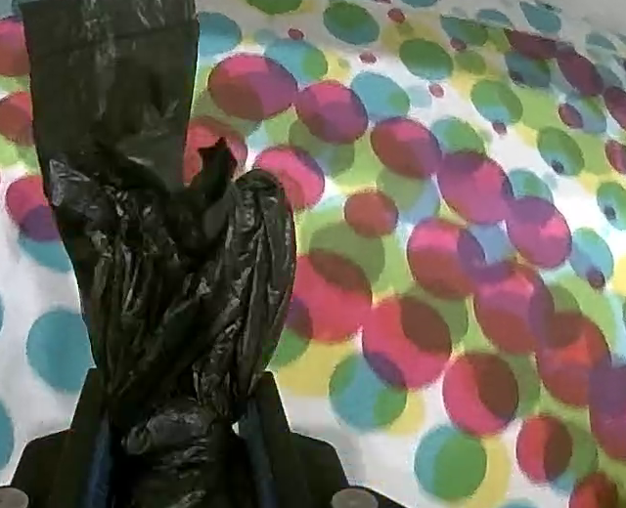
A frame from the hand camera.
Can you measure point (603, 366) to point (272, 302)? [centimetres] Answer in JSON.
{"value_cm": 14.5}

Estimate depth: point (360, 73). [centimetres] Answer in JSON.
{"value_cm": 22.4}

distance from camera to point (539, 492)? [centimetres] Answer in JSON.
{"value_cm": 17.2}

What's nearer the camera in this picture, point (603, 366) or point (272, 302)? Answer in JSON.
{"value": "point (272, 302)"}

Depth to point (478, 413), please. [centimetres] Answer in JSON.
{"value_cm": 17.8}

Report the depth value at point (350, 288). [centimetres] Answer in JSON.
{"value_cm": 18.4}

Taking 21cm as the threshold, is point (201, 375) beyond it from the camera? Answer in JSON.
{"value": false}

